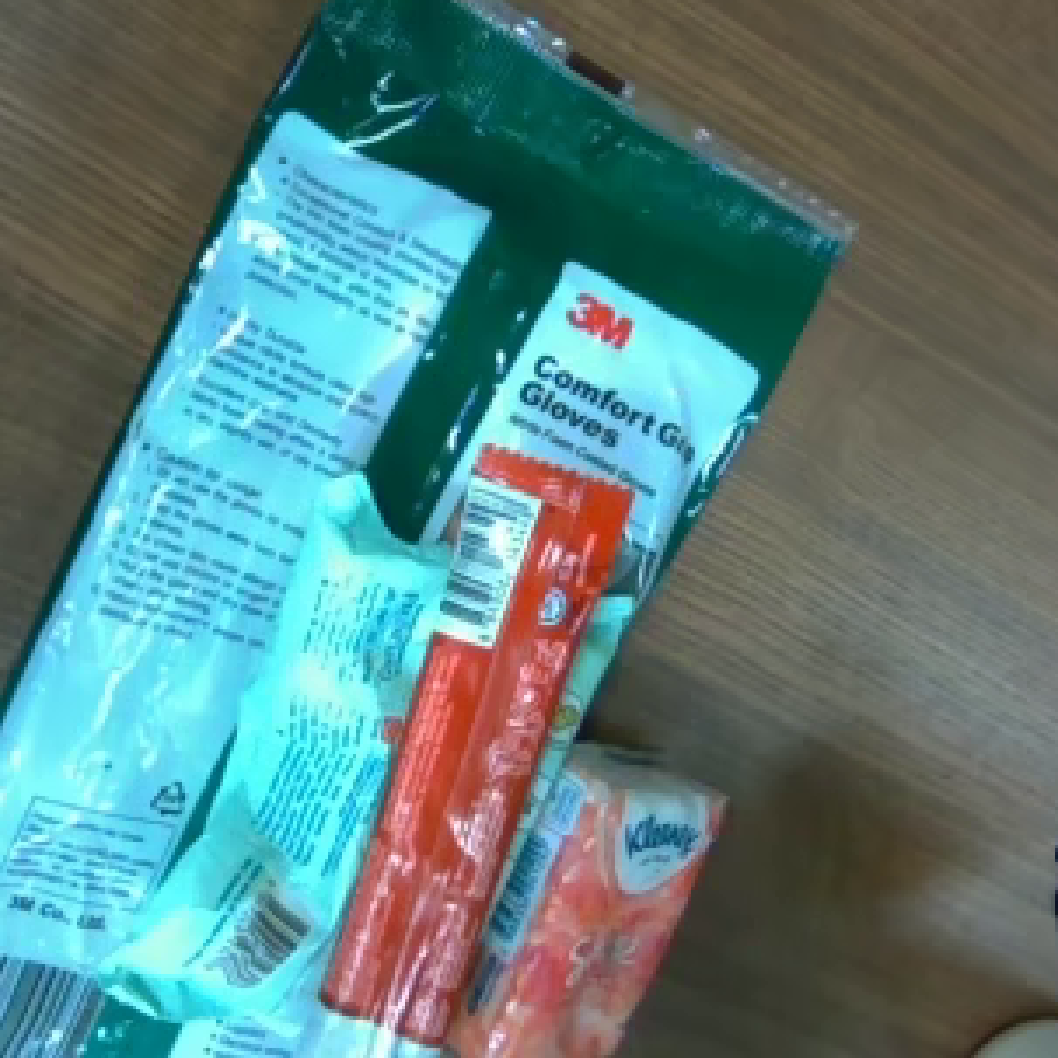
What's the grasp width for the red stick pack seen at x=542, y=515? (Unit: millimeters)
27 millimeters
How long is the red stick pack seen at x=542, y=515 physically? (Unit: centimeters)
11.9 centimeters
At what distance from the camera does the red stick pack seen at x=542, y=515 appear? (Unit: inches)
9.0 inches
